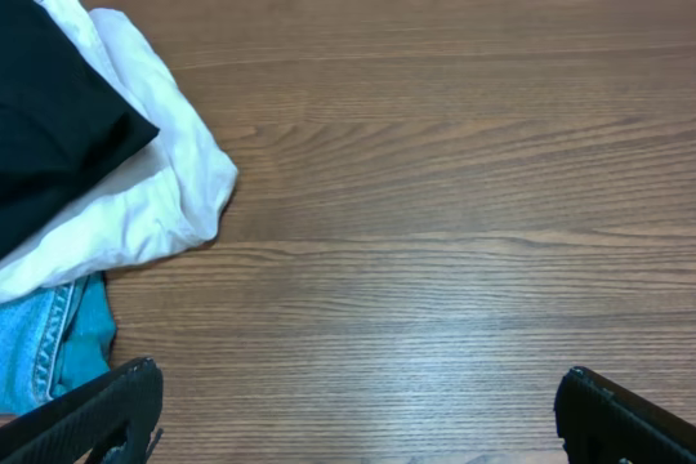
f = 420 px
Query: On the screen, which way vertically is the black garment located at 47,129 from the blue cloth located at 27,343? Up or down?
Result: Up.
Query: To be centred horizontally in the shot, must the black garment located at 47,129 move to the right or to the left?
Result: Right.
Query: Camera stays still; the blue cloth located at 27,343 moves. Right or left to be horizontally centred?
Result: Right.
